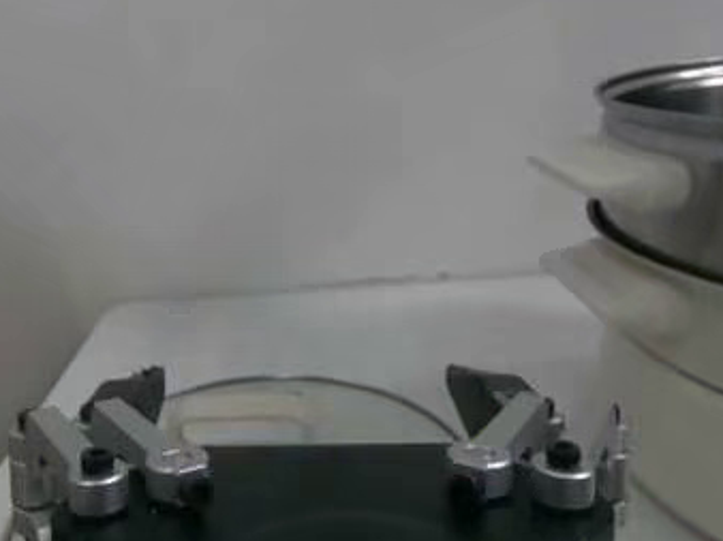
(1) Tell me how long the handle at pixel [623, 176] is, end to end. Use inches.
Solution: 2.9
(2) What depth does the camera see the handle at pixel [623, 176] at? Use inches.
Solution: 12.8
